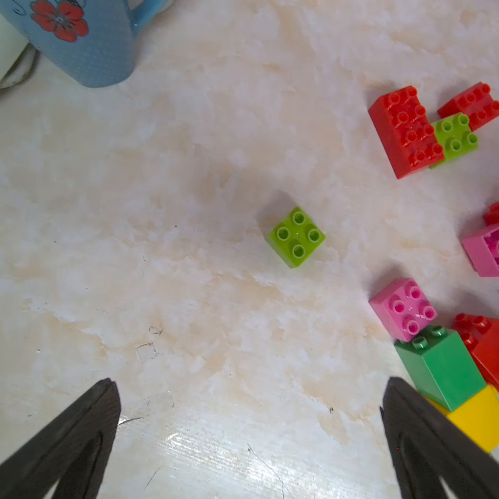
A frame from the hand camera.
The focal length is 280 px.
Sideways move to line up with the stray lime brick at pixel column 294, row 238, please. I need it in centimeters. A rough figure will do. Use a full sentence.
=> The sideways correction needed to align the end effector with the stray lime brick at pixel column 294, row 238 is 4 cm right.
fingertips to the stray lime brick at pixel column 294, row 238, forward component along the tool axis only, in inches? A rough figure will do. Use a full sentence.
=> Depth-wise, along the approach, the stray lime brick at pixel column 294, row 238 lies in front of the fingers by 5 in.
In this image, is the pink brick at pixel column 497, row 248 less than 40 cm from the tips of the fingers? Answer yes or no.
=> yes
